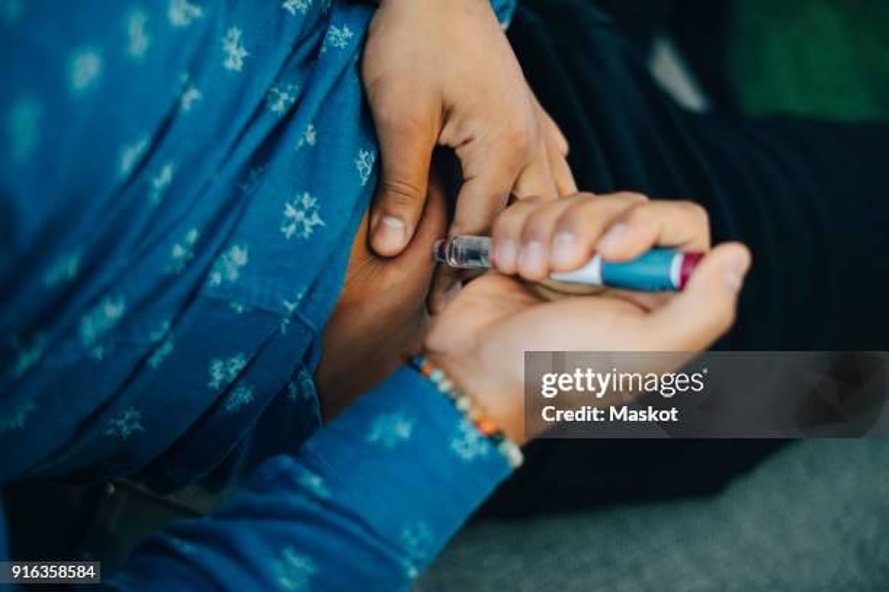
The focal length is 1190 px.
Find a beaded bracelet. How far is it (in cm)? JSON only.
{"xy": [469, 409], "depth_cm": 55.8}
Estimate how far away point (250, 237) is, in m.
0.590
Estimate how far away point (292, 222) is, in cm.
60.3
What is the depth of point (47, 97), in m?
0.489
